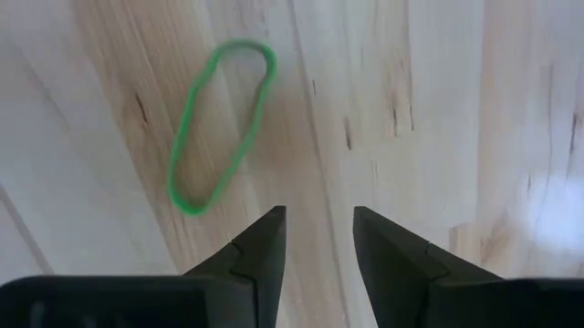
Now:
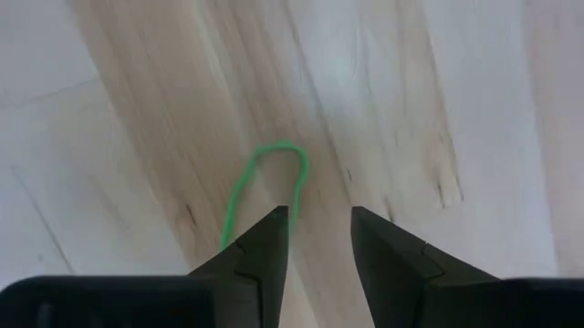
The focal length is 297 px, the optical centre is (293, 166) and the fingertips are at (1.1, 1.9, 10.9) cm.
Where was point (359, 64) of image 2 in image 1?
out of view
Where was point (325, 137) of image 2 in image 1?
[293, 38]
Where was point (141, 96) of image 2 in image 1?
out of view
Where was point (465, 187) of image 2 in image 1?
[417, 117]
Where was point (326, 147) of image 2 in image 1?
[293, 49]
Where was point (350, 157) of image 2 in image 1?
[317, 68]
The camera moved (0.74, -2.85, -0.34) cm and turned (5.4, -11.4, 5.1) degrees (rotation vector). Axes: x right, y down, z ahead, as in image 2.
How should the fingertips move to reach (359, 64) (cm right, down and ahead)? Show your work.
Same point in image 1: out of view, so can't triangulate
Estimated depth ≈ 12.4 cm
Right of the camera = (x − centre x) × depth ÷ focal length = (359 − 293) × 12.4 ÷ 297 = 2.8 cm
Down from the camera = (y − centre y) × depth ÷ focal length = (64 − 166) × 12.4 ÷ 297 = -4.3 cm
From the fingertips = (right, down, depth) − fingertips = (2.8, -4.3, 12.4) − (1.1, 1.9, 10.9) = (1.7, -6.2, 1.5) cm
Would the fingertips close on that exact spot? no
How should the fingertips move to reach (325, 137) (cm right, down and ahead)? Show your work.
Same point in image 1: (293, 38)
Lens distortion: small
With the camera's turn undone = (293, 38) rotated by (-5.4, 11.4, -5.1) degrees = (342, 66)
Shift in y = 66 − 137 = -71 px
Pixels from centre = 66 − 166 = -100 px
Depth = (focal length × move down − pixels from centre × move ahead) ÷ shift = (297 × (-2.85) − (-100) × (-0.34)) ÷ (-71) = (-846.45 − 34) ÷ (-71) = -880.45 ÷ (-71) = 12.4 cm
Right of the camera = (x − centre x) × depth ÷ focal length = (325 − 293) × 12.4 ÷ 297 = 1.3 cm
Down from the camera = (y − centre y) × depth ÷ focal length = (137 − 166) × 12.4 ÷ 297 = -1.2 cm
From the fingertips = (right, down, depth) − fingertips = (1.3, -1.2, 12.4) − (1.1, 1.9, 10.9) = (0.2, -3.1, 1.5) cm
Would the fingertips close on that exact spot? no
